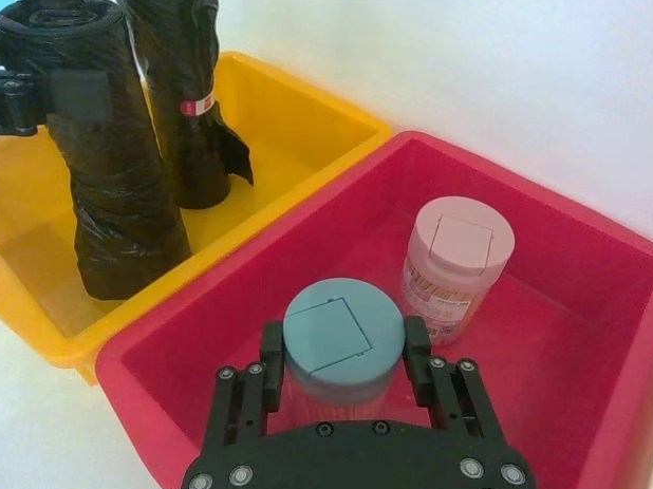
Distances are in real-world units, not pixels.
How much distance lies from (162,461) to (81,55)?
156mm

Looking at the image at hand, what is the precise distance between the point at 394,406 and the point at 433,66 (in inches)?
8.35

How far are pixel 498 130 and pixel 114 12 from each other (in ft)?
0.721

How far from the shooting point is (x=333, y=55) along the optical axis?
31.9cm

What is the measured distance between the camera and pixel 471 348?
0.821ft

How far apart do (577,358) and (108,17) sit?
29.8 cm

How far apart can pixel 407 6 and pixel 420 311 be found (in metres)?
0.190

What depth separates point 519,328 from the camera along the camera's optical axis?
259 millimetres

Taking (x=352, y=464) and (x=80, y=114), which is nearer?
(x=352, y=464)

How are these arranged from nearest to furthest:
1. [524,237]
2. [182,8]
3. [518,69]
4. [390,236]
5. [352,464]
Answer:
[352,464], [182,8], [518,69], [524,237], [390,236]

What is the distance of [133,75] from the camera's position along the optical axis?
188 millimetres

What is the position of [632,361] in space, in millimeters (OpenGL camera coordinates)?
(132, -51, -177)

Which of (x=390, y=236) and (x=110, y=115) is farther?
(x=390, y=236)

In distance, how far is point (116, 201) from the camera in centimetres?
21.6

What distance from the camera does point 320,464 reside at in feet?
0.304

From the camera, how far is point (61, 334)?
0.566ft

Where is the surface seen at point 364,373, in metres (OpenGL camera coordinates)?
(0.014, -0.047, -0.152)

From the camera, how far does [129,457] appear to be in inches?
8.13

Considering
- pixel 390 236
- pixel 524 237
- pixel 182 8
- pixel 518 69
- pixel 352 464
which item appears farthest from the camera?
pixel 390 236

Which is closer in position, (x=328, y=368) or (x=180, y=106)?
(x=328, y=368)

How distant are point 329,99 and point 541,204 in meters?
0.169

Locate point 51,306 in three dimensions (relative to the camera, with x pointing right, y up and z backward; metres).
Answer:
(-0.170, -0.039, -0.255)

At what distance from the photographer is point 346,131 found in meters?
0.311
